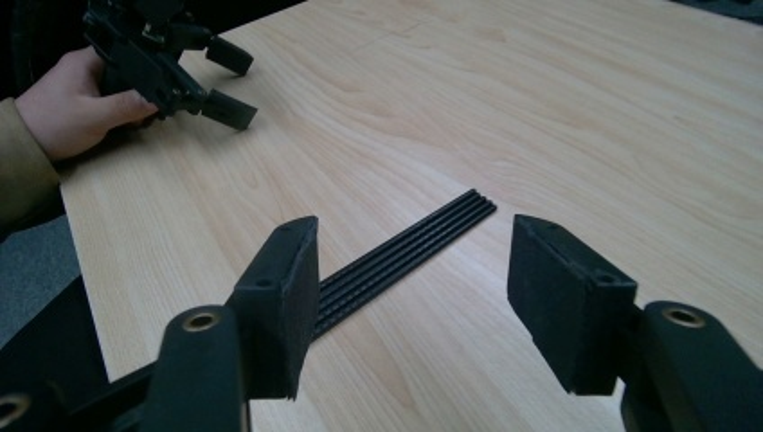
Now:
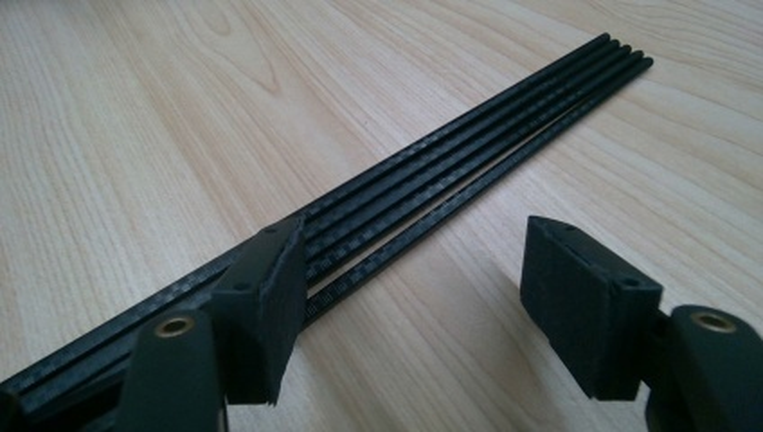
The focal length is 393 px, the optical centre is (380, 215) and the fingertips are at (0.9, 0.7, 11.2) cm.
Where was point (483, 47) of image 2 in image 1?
[404, 196]
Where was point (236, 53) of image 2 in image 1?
[260, 200]
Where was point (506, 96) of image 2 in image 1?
[415, 227]
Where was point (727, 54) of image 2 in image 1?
[541, 201]
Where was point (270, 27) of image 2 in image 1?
[281, 183]
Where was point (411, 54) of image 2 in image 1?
[362, 201]
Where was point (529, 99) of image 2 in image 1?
[426, 230]
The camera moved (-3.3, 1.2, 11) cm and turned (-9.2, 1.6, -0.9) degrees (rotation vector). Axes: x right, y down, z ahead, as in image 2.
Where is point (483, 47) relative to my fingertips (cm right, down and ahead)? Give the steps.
Match in image 1: (404, 196)
Lens distortion: small
Without the rotation = (404, 196) rotated by (9.2, -1.6, 0.9) degrees = (394, 132)
Disparity in x = 394 - 483 = -89 px
Pixels from centre = 394 - 380 = 14 px
Depth = (focal length * move right - pixels from centre * move ahead) / disparity = (393 * (-3.3) - 14 * 11) / (-89) = (-1296.9 - 154) / (-89) = -1450.9 / (-89) = 16.3 cm
Right of the camera = (x - centre x) * depth / focal length = (483 - 380) * 16.3 / 393 = 4.3 cm
Down from the camera = (y - centre y) * depth / focal length = (47 - 215) * 16.3 / 393 = -7.0 cm
From the fingertips = (right, down, depth) - fingertips = (4.3, -7.0, 16.3) - (0.9, 0.7, 11.2) = (3.4, -7.7, 5.1) cm
Between the fingers? no
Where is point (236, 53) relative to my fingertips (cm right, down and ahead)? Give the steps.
Match in image 1: (260, 200)
Lens distortion: small
Without the rotation = (260, 200) rotated by (9.2, -1.6, 0.9) degrees = (246, 133)
Disparity in y = 133 - 53 = 80 px
Pixels from centre = 133 - 215 = -82 px
Depth = (focal length * move down - pixels from centre * move ahead) / disparity = (393 * 1.2 - (-82) * 11) / 80 = (471.6 - (-902)) / 80 = 1373.6 / 80 = 17.2 cm
Right of the camera = (x - centre x) * depth / focal length = (236 - 380) * 17.2 / 393 = -6.3 cm
Down from the camera = (y - centre y) * depth / focal length = (53 - 215) * 17.2 / 393 = -7.1 cm
From the fingertips = (right, down, depth) - fingertips = (-6.3, -7.1, 17.2) - (0.9, 0.7, 11.2) = (-7.2, -7.8, 6.0) cm
Between the fingers? no
